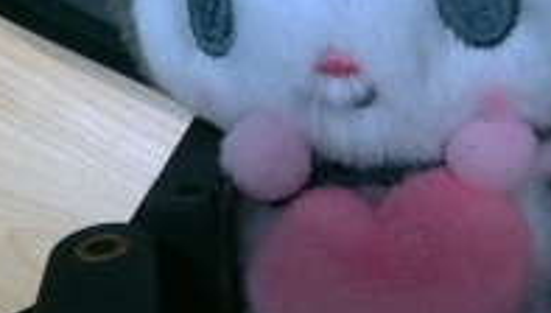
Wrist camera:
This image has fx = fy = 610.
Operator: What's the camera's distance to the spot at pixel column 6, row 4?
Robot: approx. 245mm
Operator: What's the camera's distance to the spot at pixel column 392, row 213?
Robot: approx. 75mm
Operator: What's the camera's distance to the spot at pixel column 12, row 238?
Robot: approx. 276mm
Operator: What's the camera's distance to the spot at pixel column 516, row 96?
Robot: approx. 68mm
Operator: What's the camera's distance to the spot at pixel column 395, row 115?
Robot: approx. 71mm
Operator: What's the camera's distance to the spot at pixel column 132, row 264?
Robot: approx. 73mm
